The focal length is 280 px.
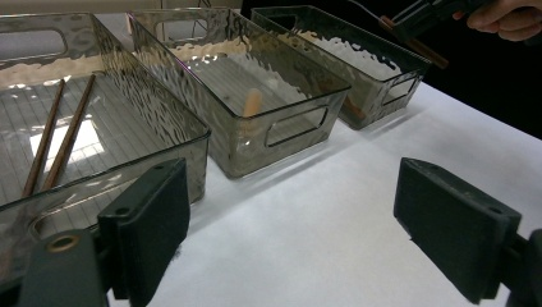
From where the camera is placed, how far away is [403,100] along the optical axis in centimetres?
42.5

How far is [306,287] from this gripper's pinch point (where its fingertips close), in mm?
137

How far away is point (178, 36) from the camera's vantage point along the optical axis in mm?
417

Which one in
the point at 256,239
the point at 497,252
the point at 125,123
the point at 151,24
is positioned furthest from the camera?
the point at 151,24

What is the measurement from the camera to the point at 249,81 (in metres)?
0.425

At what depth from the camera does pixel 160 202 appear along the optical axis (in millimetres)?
74

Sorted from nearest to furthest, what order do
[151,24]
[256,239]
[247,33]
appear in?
[256,239] → [151,24] → [247,33]

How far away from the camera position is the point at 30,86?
1.060 ft

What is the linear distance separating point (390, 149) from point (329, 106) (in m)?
0.123

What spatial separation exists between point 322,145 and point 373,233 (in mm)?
124

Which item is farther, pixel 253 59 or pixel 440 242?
pixel 253 59

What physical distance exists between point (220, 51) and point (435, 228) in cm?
45.6

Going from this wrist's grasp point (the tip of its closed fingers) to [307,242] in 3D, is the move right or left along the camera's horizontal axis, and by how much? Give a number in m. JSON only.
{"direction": "right", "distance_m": 0.022}

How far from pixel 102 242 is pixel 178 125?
0.636ft

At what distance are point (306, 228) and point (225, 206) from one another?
0.075 metres

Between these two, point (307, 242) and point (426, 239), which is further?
point (307, 242)

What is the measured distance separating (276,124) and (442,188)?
0.280 m

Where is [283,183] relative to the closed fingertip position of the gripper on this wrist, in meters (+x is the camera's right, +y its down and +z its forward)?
(0.003, 0.023, 0.172)

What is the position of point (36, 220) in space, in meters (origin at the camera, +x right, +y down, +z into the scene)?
(-0.127, 0.036, 0.149)

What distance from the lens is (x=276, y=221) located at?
0.820ft

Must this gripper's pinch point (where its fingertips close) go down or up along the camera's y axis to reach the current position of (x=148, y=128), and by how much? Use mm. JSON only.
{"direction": "up", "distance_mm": 35}

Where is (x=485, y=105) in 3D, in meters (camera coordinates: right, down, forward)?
(0.513, -0.116, 0.659)

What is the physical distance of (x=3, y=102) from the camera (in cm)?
29.4

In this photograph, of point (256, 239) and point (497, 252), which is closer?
point (497, 252)

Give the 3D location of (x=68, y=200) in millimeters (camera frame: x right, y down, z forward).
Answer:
(-114, 26, 154)

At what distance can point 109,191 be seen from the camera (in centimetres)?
17.0

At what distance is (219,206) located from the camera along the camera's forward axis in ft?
0.822
